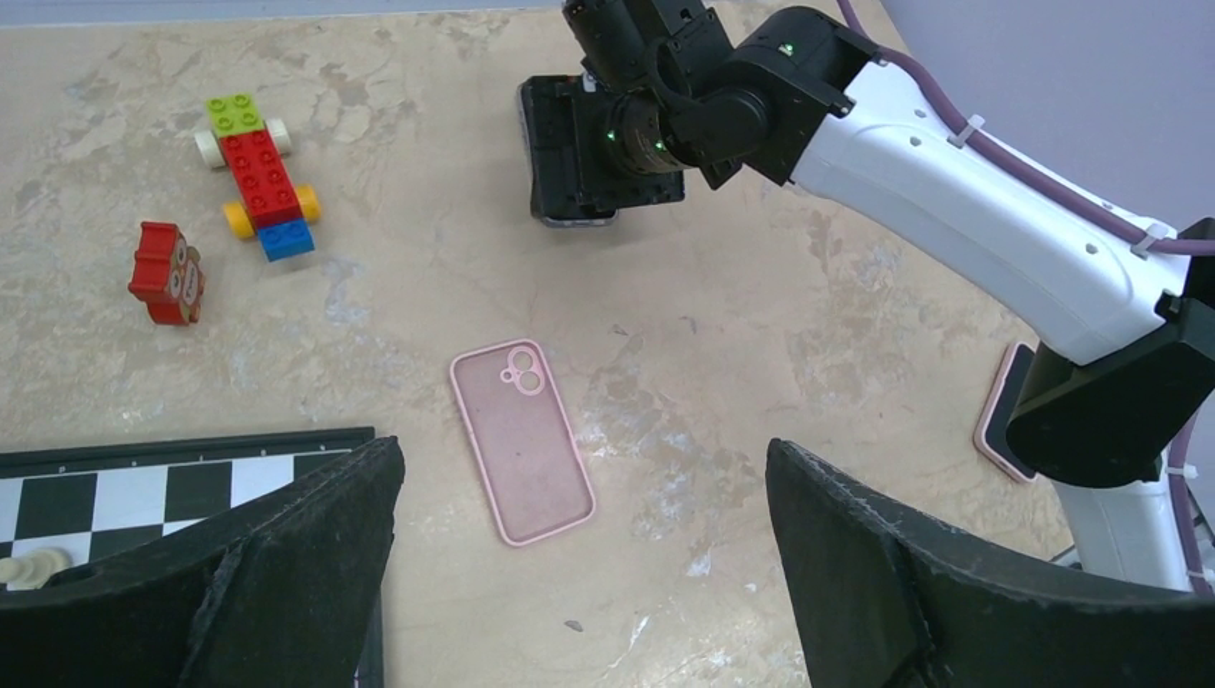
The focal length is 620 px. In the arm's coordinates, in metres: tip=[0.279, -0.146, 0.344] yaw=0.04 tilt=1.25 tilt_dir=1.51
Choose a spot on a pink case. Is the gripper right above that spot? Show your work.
Pink case: at (533, 472)
Spot straight below the gripper: (467, 550)
Error right in the image ≈ 0.044 m
Error up in the image ≈ 0.058 m
Image right, in the arm's axes = (cos(yaw), sin(yaw)) = (cos(0.04), sin(0.04)) = (0.999, 0.040)
Image up, in the arm's axes = (-sin(yaw), cos(yaw)) = (-0.040, 0.999)
Move = error right · image right + error up · image up = 0.044 · (0.999, 0.040) + 0.058 · (-0.040, 0.999) = (0.042, 0.060) m
New position = tip + move = (0.279, -0.146) + (0.042, 0.060) = (0.321, -0.086) m
Length of the move = √(0.042² + 0.060²) = 0.073 m
Lined up (within 0.02 m)? 0.073 ≥ 0.02, so no
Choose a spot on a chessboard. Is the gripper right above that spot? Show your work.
Chessboard: at (95, 500)
Spot straight below the gripper: (467, 550)
Error right in the image ≈ -0.223 m
Error up in the image ≈ 0.020 m
Image right, in the arm's axes = (cos(yaw), sin(yaw)) = (cos(0.04), sin(0.04)) = (0.999, 0.040)
Image up, in the arm's axes = (-sin(yaw), cos(yaw)) = (-0.040, 0.999)
Move = error right · image right + error up · image up = -0.223 · (0.999, 0.040) + 0.020 · (-0.040, 0.999) = (-0.224, 0.011) m
New position = tip + move = (0.279, -0.146) + (-0.224, 0.011) = (0.055, -0.135) m
Length of the move = √((-0.224)² + 0.011²) = 0.224 m
Lined up (within 0.02 m)? 0.224 ≥ 0.02, so no
